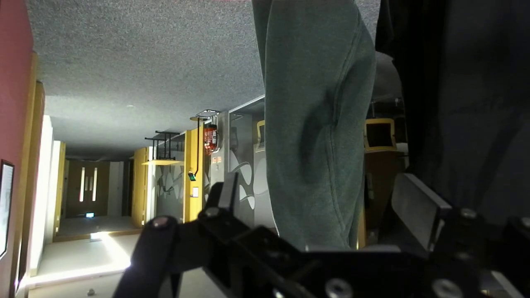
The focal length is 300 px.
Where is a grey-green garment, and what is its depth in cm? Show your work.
Pixel: (315, 44)
Opposite edges: (265, 127), (364, 119)
Size in pixels = √((364 - 265)² + (127 - 119)²) = 99 px
Real size ≈ 8.3 cm
Depth = focal length × real size / size in pixels = 300 × 8.3 / 99 = 25.2 cm
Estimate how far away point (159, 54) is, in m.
3.013
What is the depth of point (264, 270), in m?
0.082
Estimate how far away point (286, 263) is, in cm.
8.3
